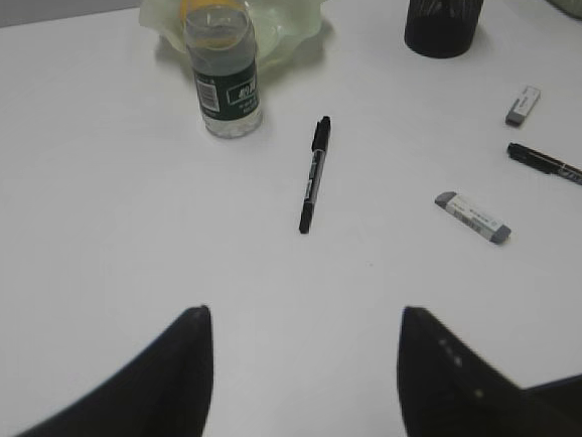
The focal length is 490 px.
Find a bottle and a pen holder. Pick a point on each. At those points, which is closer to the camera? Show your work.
Bottle: at (217, 26), depth: about 41.1 cm
Pen holder: at (444, 11), depth: about 52.2 cm
Compare the depths: 41.1 < 52.2
Closer to the camera: bottle
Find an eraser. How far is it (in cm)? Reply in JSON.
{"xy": [529, 97], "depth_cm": 49.4}
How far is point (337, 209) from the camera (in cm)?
43.2
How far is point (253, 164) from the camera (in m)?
0.469
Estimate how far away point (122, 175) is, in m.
0.467
